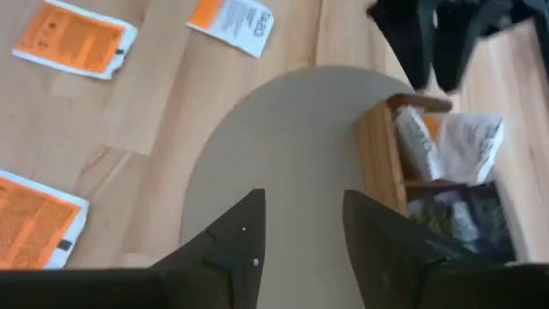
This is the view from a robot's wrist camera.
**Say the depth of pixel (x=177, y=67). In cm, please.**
roughly 30.8 cm

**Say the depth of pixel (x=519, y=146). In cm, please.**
roughly 41.9 cm

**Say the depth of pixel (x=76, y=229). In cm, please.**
roughly 23.5 cm

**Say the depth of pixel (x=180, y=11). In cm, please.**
roughly 32.9 cm

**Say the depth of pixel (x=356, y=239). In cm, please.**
roughly 9.3 cm

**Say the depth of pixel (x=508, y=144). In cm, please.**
roughly 41.4 cm

